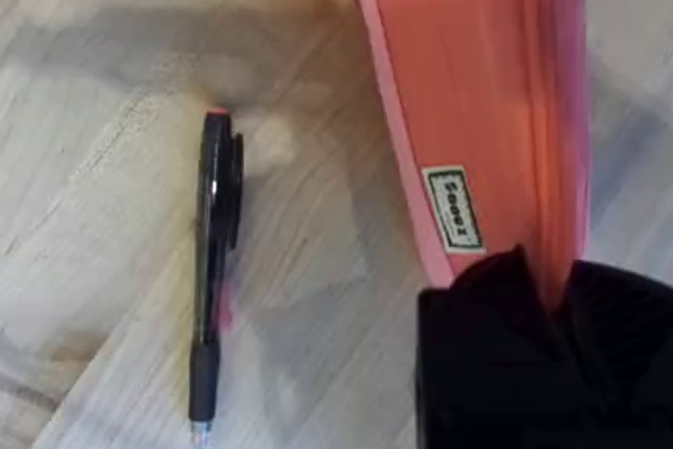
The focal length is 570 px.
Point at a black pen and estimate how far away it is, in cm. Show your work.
Location: (213, 274)
Edge pixels: (207, 434), (224, 111)
Size in the image = sqrt((224 - 207)**2 + (434 - 111)**2) = 323 px
Real size ~ 13.6 cm
Distance from the camera = focal length * real size / size in the image = 570 * 13.6 / 323 = 24.0 cm
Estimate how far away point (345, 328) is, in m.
0.259
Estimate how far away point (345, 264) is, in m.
0.254
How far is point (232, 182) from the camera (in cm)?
22.9
